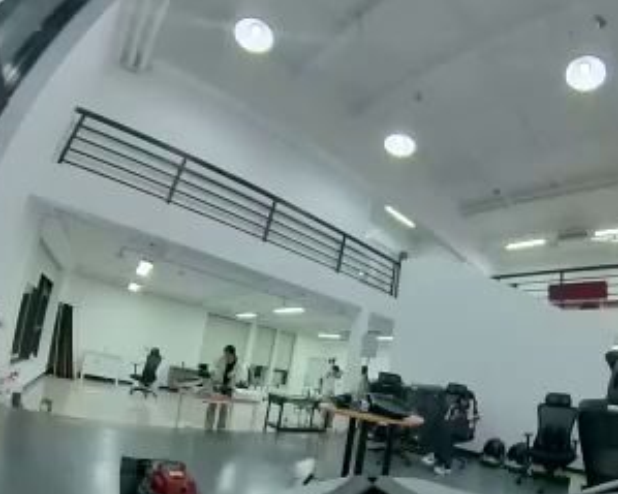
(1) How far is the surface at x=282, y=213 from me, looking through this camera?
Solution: Approximately 5.38 m.
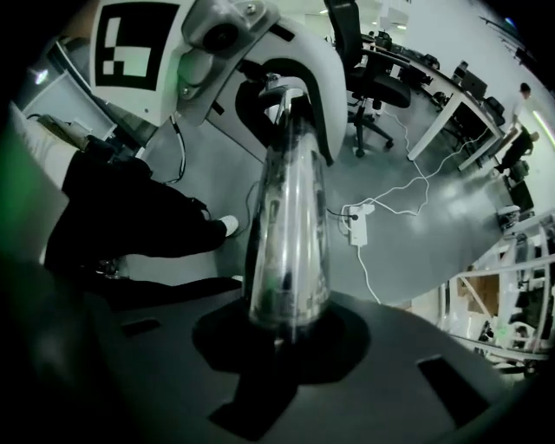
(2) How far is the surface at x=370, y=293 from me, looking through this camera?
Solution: Approximately 0.59 m.
